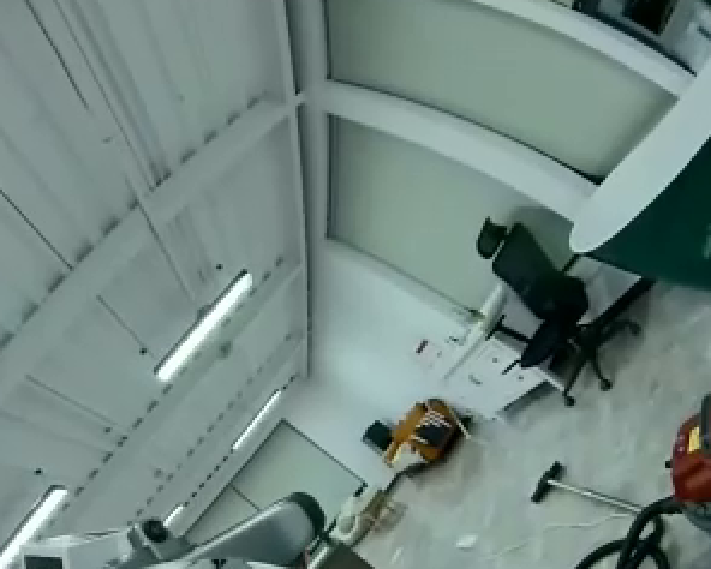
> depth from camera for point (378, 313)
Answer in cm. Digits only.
442.1
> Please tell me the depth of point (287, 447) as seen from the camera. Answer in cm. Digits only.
480.9
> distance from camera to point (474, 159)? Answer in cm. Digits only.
256.1
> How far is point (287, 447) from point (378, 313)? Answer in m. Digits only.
2.317
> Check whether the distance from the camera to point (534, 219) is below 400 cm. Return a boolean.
True
